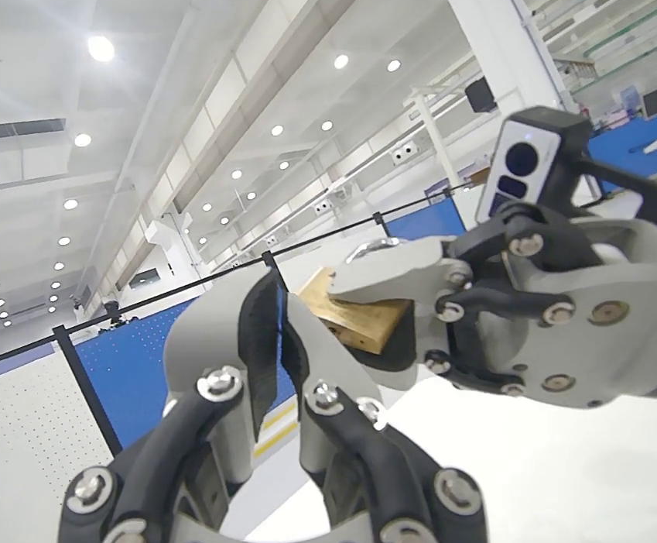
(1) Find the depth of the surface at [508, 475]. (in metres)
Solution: Somewhere near 0.409 metres.
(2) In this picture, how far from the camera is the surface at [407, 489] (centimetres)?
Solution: Roughly 6.9 centimetres from the viewpoint.
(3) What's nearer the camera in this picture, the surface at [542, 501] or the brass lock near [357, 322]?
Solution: It's the brass lock near [357, 322].
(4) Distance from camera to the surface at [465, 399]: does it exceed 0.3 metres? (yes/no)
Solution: yes
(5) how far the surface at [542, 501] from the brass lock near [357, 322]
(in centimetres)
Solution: roughly 34.4 centimetres
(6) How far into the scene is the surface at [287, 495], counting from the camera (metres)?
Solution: Its depth is about 1.588 metres.
